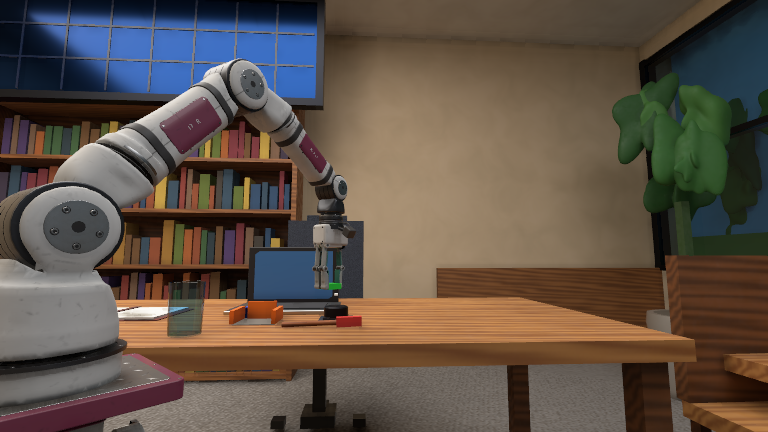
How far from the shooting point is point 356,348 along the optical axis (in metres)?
0.823

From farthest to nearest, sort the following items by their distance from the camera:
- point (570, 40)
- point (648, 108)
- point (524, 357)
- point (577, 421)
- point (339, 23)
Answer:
point (570, 40), point (339, 23), point (648, 108), point (577, 421), point (524, 357)

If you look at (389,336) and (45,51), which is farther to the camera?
(45,51)

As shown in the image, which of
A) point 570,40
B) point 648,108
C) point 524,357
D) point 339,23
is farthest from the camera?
point 570,40

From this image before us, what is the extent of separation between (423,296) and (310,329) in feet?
8.622

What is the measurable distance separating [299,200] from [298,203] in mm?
58

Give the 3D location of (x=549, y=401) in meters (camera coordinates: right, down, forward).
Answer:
(1.095, 1.227, 2.467)

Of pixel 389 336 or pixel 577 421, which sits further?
pixel 577 421

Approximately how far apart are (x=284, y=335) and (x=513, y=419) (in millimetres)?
1268

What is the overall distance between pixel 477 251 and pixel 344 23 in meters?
2.540

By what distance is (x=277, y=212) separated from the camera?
118.31 inches

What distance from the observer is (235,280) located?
3.222 metres

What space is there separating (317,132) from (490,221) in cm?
190.0

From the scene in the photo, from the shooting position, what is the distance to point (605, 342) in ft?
2.828

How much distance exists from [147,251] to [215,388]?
121.7 cm

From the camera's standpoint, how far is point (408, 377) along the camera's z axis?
2962mm

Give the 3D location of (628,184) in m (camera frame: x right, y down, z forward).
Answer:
(2.485, -0.320, 3.789)

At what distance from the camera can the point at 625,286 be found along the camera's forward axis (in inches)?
141.89

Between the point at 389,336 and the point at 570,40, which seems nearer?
the point at 389,336

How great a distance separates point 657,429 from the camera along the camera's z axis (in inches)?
35.52

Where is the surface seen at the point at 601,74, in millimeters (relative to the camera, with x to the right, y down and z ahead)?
(2280, -1483, 3908)

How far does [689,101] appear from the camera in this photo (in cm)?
271.0

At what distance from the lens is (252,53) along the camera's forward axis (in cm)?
302.7
